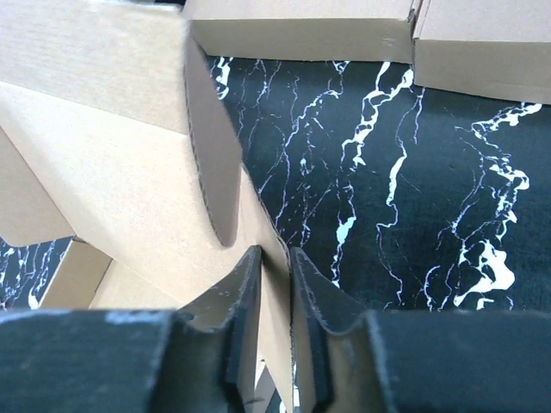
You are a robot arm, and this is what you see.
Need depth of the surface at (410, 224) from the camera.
29.8 cm

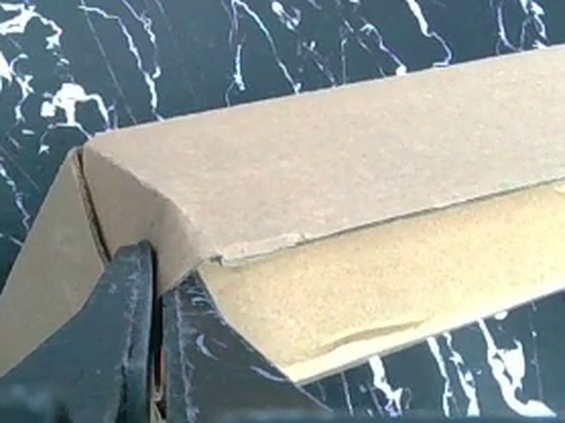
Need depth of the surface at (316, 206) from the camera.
15.4 cm

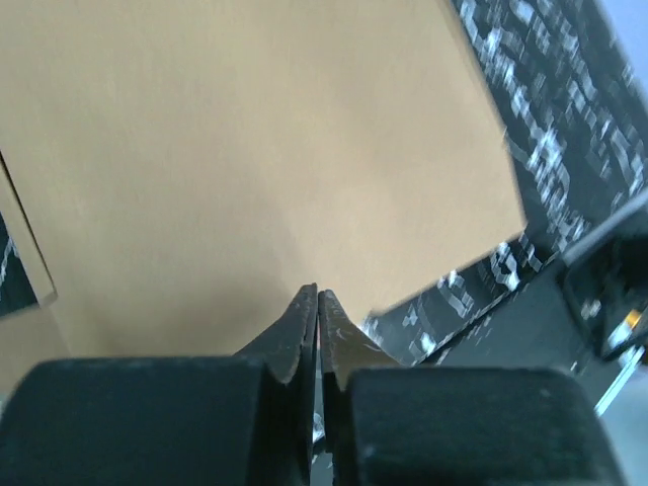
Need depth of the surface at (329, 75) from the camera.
26.4 cm

